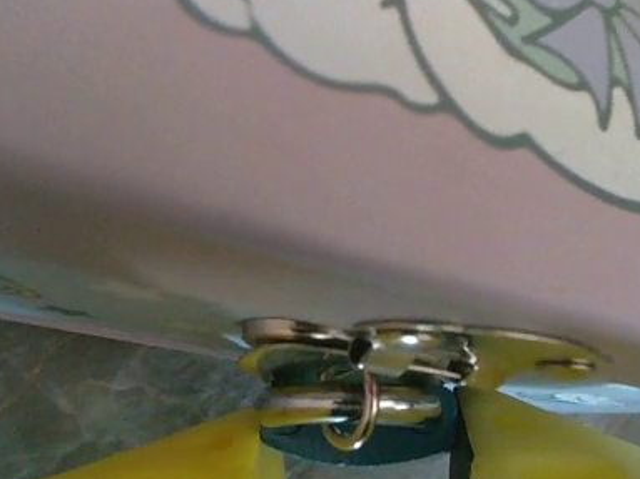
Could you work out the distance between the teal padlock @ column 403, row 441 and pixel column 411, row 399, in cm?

1.1 centimeters.

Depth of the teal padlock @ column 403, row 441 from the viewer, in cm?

8.1 centimeters.

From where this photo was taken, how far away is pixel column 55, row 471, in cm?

9.6 centimeters.

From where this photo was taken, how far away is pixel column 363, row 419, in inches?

2.7 inches.

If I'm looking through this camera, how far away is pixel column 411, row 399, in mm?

72 millimeters.

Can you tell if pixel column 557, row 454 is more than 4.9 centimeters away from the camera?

Yes.

